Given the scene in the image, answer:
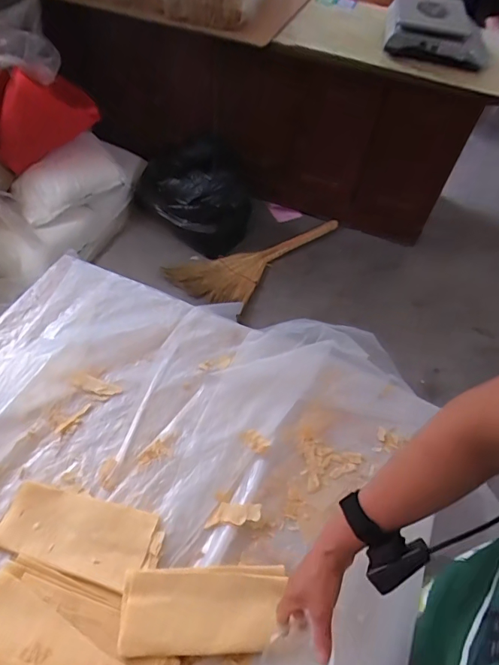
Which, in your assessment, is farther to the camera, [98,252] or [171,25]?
[98,252]

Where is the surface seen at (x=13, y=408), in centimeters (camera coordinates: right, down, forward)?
(-46.1, 14.9, 84.7)

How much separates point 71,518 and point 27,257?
45.50 inches

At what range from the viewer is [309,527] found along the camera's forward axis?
2.534 ft

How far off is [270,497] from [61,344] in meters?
0.544

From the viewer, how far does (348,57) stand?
5.474 feet

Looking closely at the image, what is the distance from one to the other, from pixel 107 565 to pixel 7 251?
1.310 metres

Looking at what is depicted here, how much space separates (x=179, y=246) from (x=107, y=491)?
1223 mm

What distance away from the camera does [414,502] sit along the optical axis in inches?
17.56

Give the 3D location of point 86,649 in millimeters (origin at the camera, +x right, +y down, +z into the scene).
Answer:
(-233, 453, 620)

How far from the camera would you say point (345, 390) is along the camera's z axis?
0.909 metres

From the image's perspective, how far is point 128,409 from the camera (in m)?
0.889

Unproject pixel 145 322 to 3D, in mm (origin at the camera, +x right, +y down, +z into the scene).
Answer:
(-239, -23, 999)

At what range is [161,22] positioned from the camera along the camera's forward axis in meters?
1.540

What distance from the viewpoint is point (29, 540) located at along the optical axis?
72.2cm

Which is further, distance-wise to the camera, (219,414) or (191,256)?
(191,256)

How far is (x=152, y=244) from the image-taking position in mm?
1872

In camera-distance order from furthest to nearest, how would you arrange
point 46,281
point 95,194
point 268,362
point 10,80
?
point 95,194
point 10,80
point 46,281
point 268,362

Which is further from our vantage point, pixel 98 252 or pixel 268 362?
pixel 98 252

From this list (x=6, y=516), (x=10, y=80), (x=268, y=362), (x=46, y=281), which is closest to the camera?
(x=6, y=516)

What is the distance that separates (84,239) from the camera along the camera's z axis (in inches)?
70.39

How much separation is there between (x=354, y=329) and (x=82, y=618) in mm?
763

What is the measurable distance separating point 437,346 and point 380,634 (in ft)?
4.095
